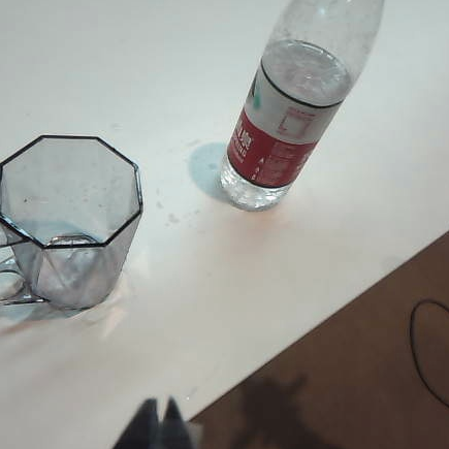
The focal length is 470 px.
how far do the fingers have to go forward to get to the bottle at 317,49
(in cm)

~23.6 cm

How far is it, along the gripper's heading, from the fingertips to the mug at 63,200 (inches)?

~9.3 in

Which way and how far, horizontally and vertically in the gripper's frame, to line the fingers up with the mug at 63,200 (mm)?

94 mm to the left, 63 mm down

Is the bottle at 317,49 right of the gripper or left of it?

right

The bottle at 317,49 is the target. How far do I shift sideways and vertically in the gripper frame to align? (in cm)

7.4 cm to the right, 3.8 cm up

